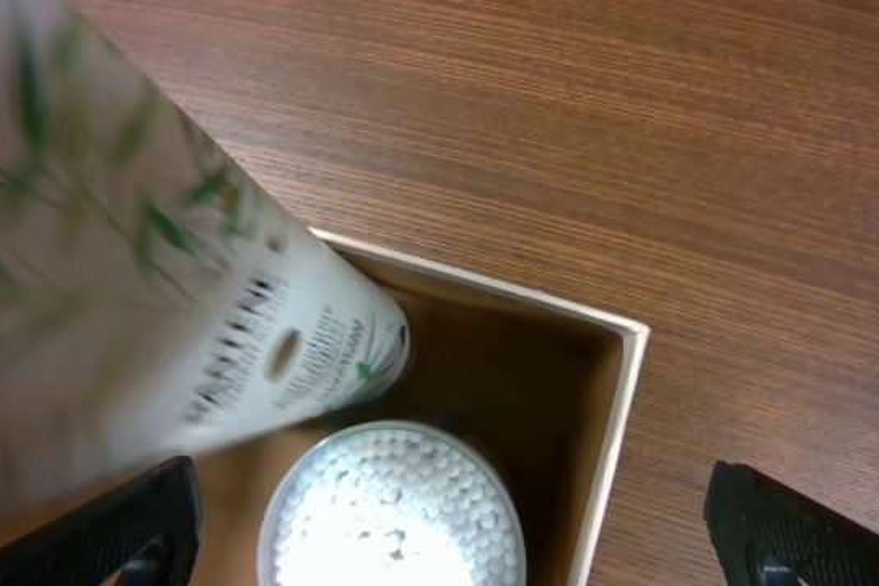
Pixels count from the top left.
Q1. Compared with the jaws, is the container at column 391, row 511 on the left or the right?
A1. left

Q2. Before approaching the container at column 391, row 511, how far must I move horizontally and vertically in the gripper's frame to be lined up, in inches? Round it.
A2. left 1 in, down 2 in

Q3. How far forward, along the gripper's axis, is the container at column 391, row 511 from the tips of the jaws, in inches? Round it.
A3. approx. 2 in

